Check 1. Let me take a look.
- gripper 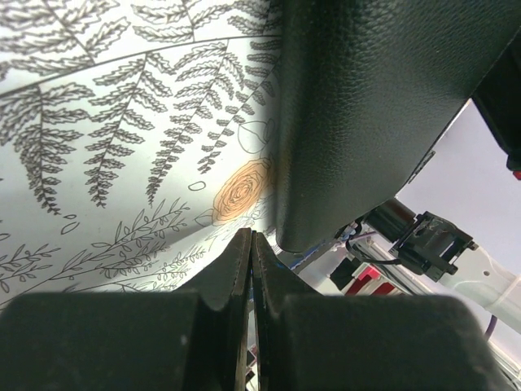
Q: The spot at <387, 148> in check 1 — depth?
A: 165 millimetres
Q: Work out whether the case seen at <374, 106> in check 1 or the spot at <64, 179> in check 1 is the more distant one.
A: the case seen at <374, 106> in check 1
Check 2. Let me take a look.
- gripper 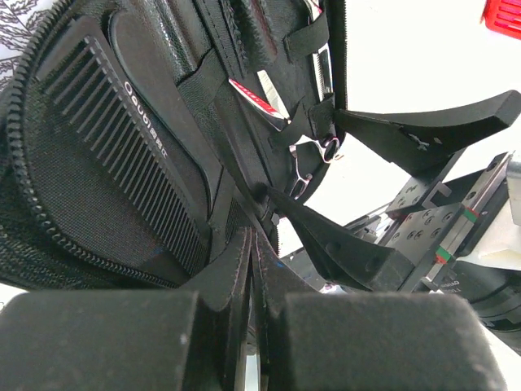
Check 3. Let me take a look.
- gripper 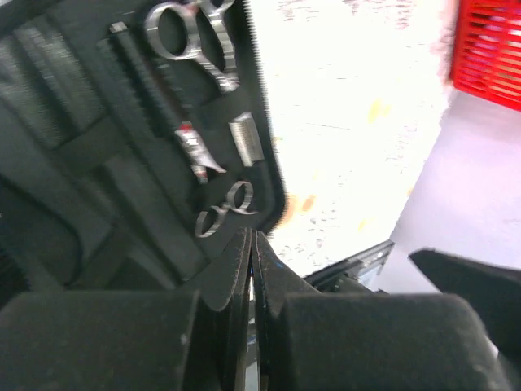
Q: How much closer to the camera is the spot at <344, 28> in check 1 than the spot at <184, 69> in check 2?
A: 54 millimetres
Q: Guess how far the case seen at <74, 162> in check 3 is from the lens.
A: 143 millimetres
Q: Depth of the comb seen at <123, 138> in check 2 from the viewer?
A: 114 millimetres
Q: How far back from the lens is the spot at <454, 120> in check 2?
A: 184 millimetres
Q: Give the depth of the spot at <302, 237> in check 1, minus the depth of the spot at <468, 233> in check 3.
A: -467 millimetres
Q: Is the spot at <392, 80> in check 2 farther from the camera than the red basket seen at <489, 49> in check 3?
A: no
